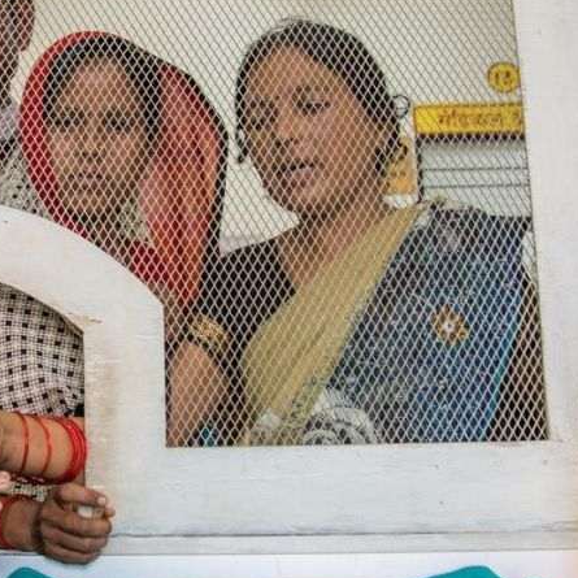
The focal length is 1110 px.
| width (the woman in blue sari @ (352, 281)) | 0.40 m. |
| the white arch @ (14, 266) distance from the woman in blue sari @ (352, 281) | 0.38 m. |
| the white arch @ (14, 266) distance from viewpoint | 1.23 m. |
